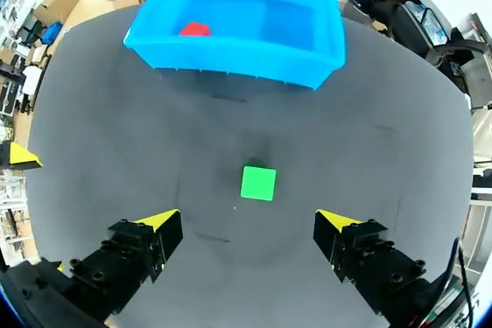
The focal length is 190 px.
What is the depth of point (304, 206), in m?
0.19
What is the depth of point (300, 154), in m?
0.20
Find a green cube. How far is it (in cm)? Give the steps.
Position in the image: (258, 184)
Opposite edges: (256, 200), (260, 167)
Span in the image = √((260 - 256)² + (200 - 167)²) = 33 px
True span ≈ 3.0 cm
Depth = focal length · true span / span in the image = 190 · 3.0 / 33 = 17.3 cm
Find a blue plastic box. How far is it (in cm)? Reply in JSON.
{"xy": [231, 61], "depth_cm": 17.7}
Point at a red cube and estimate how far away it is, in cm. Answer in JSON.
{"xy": [194, 29], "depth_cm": 17.7}
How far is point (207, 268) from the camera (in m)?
0.18
